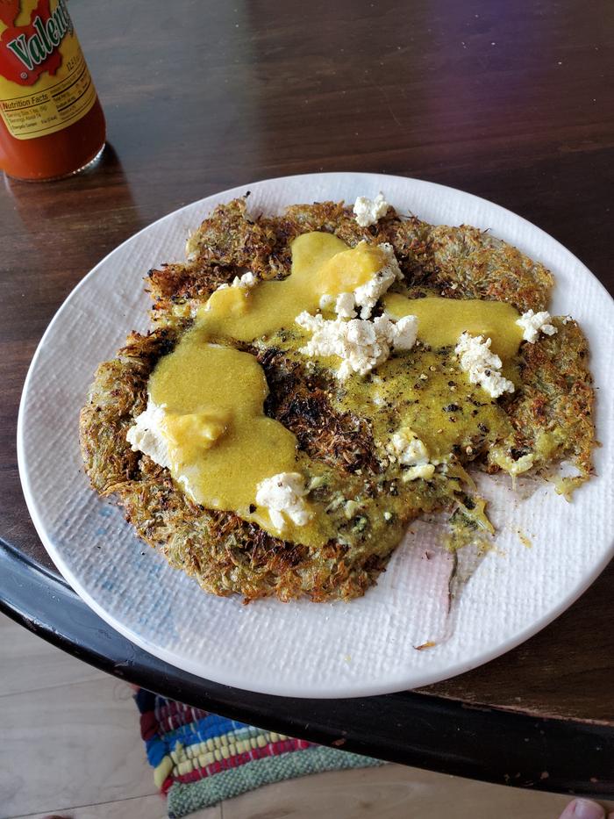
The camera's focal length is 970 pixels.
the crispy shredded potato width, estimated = 215 mm
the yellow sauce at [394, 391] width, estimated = 155 mm
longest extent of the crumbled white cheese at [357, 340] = 49 mm
